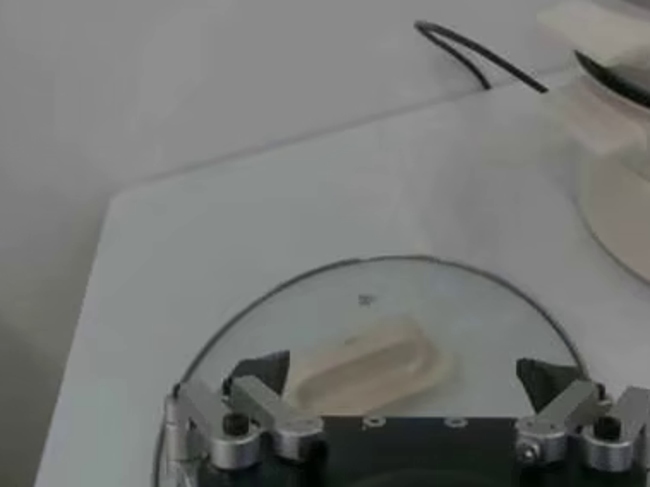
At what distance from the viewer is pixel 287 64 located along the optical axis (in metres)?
0.613

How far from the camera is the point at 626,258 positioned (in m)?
0.390

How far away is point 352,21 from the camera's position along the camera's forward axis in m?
0.597

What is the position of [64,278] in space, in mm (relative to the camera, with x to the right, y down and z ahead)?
(-312, 42, 709)

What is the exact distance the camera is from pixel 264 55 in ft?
1.979

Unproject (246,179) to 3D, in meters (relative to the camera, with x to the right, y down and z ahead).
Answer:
(-0.084, -0.070, 0.624)

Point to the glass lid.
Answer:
[338,300]

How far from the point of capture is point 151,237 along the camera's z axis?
578 millimetres

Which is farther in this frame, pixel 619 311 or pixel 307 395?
pixel 619 311

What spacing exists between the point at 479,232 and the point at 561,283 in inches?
3.47

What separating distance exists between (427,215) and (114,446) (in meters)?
0.307

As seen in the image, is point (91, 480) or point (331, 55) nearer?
point (91, 480)

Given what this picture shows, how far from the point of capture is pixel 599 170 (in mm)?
397

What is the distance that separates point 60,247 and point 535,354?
0.556 meters

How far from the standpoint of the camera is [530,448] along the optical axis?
0.482 ft

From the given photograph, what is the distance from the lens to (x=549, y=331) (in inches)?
14.63

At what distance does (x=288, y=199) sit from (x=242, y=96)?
0.136m

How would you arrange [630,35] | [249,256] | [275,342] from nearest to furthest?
[630,35], [275,342], [249,256]
